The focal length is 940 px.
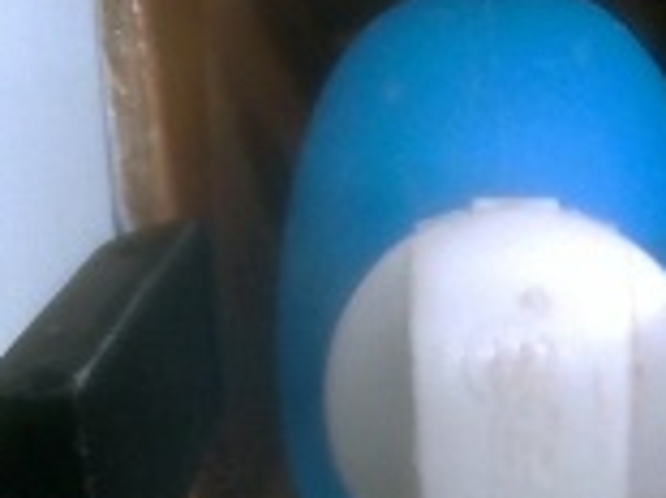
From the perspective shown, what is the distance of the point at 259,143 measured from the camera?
161 millimetres

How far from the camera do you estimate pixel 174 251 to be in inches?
3.53

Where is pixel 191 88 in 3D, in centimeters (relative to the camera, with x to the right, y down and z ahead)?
(-1.9, -2.2, 12.8)

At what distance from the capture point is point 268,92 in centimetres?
16.7

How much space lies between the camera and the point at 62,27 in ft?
0.954

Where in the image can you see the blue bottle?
(500, 337)

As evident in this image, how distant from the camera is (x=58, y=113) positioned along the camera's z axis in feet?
0.954

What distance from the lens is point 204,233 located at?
0.097m

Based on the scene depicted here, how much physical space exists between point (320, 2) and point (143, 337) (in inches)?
5.25

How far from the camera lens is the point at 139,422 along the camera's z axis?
80 mm

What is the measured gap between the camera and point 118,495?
7.5cm

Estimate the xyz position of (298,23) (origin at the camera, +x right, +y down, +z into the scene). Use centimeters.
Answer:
(-0.7, -4.6, 19.0)

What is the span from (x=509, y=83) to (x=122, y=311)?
0.146 feet
